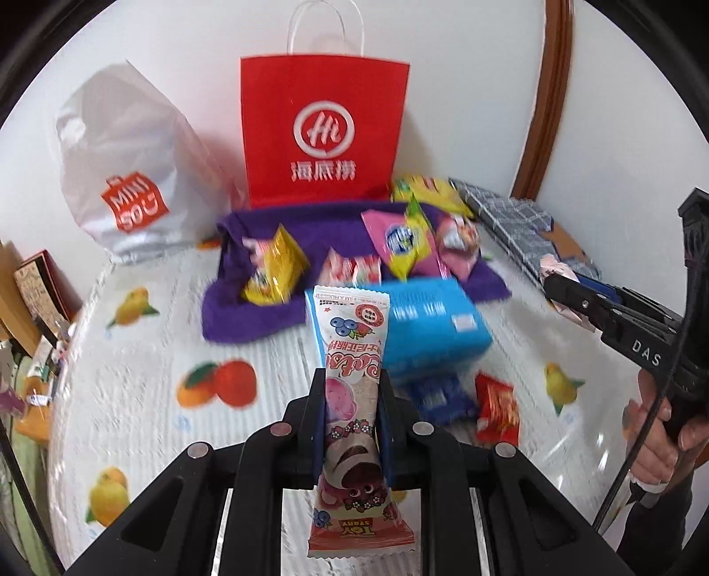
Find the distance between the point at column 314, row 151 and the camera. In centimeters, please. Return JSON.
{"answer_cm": 34.1}
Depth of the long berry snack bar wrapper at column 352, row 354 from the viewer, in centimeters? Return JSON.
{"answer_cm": 11.0}
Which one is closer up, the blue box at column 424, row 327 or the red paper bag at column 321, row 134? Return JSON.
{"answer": "blue box"}
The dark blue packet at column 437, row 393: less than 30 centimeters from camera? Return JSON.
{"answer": true}
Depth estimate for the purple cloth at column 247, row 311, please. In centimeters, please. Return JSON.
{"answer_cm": 24.4}
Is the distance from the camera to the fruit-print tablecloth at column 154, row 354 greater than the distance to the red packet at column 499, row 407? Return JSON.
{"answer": true}
